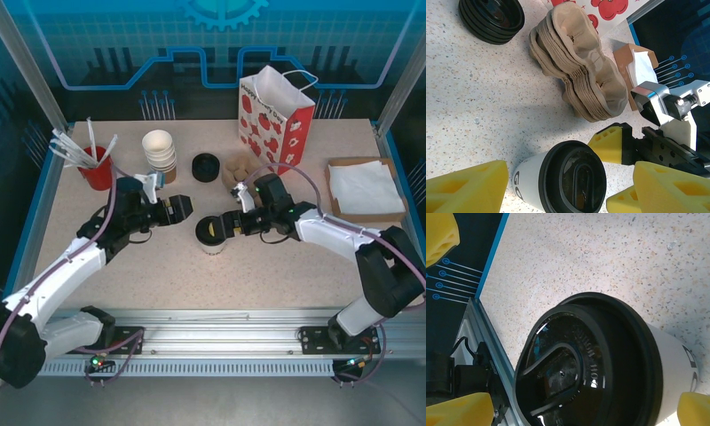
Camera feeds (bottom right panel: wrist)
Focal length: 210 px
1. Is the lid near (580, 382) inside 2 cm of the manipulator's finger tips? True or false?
true
